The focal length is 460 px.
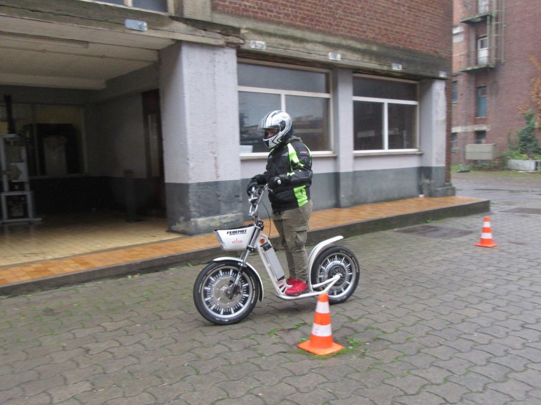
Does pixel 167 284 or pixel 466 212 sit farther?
pixel 466 212

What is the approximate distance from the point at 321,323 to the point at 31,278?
12.7 feet

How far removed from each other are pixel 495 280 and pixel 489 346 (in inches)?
86.5

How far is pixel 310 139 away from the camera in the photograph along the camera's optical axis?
415 inches

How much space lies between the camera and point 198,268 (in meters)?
6.81

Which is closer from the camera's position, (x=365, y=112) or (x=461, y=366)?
(x=461, y=366)

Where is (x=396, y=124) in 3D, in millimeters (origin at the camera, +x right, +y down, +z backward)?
(3433, -2139, -12538)

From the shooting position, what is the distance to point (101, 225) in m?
9.65

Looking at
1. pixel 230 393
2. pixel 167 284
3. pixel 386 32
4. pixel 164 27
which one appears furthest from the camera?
pixel 386 32

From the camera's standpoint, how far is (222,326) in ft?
14.9

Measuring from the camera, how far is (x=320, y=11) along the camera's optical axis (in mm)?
9849

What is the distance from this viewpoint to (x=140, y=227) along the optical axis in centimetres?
913

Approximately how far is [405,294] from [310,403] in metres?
2.68

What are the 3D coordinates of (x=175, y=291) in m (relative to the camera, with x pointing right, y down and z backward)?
(-1.19, 1.11, -5.78)

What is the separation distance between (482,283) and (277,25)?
6145 mm

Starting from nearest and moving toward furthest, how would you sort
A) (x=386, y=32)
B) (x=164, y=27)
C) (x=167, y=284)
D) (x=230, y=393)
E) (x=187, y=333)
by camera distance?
(x=230, y=393) → (x=187, y=333) → (x=167, y=284) → (x=164, y=27) → (x=386, y=32)

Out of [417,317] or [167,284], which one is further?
[167,284]

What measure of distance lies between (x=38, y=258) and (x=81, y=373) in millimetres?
3708

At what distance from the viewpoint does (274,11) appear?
900cm

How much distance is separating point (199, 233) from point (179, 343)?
12.6 feet

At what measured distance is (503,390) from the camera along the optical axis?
3231 millimetres

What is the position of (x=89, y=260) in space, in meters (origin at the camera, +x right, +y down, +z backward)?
(-2.55, 0.83, -6.58)

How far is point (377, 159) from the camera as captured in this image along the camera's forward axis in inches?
470
